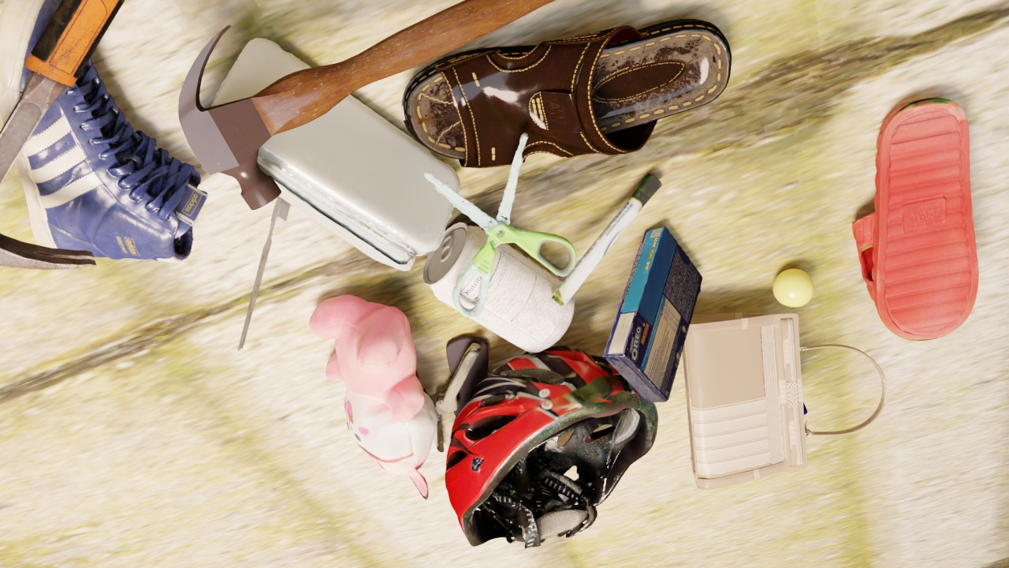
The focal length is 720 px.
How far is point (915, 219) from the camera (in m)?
0.669
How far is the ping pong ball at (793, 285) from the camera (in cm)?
74.7
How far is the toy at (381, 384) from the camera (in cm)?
74.0
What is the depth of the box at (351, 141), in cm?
61.1
